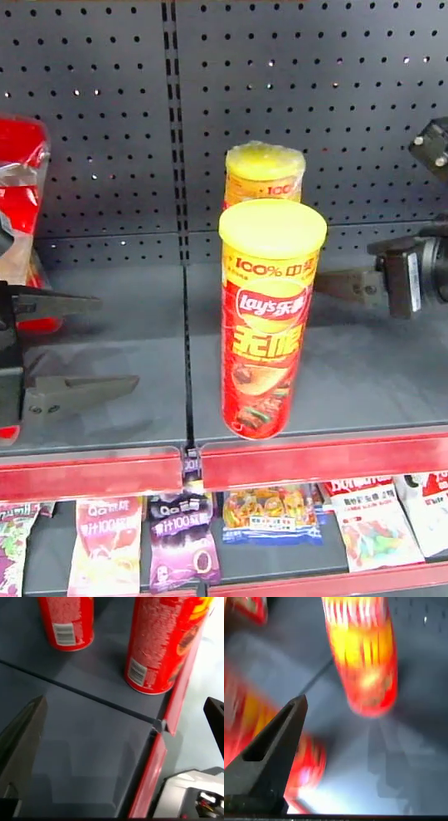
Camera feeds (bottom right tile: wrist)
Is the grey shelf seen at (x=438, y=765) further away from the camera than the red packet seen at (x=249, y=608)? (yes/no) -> No
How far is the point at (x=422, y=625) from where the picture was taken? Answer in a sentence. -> I'd estimate 29.5 centimetres.
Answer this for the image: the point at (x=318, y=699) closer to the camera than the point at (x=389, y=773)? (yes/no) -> No
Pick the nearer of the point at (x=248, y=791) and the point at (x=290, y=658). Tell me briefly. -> Looks like the point at (x=248, y=791).
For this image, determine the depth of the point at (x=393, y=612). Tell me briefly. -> 31.8 centimetres, roughly.
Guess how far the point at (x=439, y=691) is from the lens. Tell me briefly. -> 24.6 centimetres from the camera.
